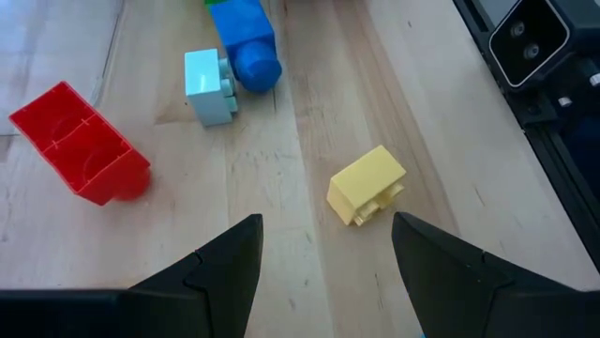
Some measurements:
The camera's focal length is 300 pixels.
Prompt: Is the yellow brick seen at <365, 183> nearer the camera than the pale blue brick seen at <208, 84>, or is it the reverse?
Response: The yellow brick.

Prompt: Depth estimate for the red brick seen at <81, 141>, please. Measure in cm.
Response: Approximately 14.9 centimeters.

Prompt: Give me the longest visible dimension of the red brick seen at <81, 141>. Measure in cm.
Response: Best guess, 6.9 centimeters.

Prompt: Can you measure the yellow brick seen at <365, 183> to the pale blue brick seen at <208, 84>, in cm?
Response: 9.9 centimeters

